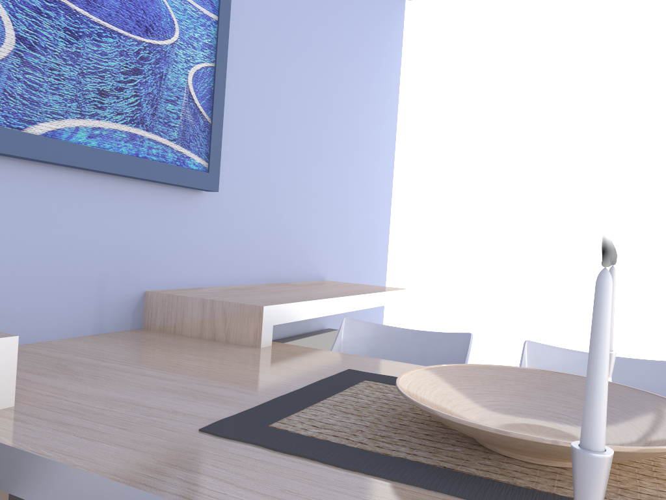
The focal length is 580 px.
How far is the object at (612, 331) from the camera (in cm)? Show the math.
Endpoints: (613, 265), (612, 380)
True size ≈ 25.6 cm
Size in the image = √((613 - 612)² + (380 - 265)²) = 115 px
Depth = focal length × true size / size in the image = 580 × 25.6 / 115 = 129.1 cm
